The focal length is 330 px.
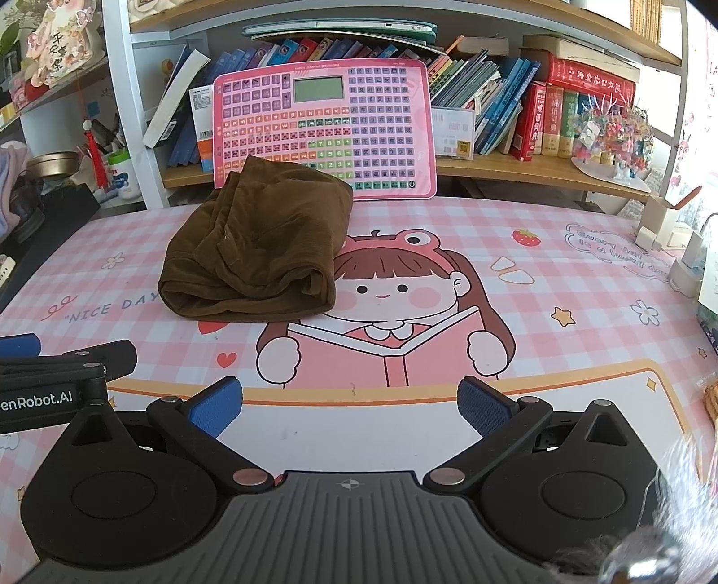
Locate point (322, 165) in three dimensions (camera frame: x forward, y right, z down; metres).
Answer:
(0.428, -0.036, -0.182)

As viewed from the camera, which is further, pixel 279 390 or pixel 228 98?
pixel 228 98

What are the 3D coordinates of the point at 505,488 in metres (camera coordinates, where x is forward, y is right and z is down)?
(0.048, 0.028, 0.033)

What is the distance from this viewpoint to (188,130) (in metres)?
0.48

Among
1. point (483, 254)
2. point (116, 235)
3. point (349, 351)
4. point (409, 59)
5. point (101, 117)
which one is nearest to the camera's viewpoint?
point (349, 351)

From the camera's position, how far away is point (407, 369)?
236 mm

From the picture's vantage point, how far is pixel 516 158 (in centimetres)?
48.4

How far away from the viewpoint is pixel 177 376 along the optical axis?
23.6 centimetres

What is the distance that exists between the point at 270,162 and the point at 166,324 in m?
0.24

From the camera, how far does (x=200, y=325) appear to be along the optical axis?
27.8 centimetres

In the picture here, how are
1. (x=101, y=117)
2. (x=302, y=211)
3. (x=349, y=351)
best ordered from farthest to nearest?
1. (x=101, y=117)
2. (x=302, y=211)
3. (x=349, y=351)

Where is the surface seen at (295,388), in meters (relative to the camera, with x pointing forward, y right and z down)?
(0.228, -0.038, 0.062)

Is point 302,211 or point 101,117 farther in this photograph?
point 101,117

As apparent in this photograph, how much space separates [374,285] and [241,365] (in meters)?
0.14

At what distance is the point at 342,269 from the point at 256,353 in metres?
0.12

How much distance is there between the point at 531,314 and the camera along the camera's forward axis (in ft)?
0.88

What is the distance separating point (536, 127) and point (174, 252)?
0.55 m

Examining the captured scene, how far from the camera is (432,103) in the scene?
0.44 meters

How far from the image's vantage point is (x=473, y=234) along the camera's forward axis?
373 mm

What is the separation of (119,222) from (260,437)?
49.6cm

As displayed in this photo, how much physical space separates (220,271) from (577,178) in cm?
55.8

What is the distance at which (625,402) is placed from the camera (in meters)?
0.19

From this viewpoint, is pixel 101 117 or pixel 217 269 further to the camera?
pixel 101 117
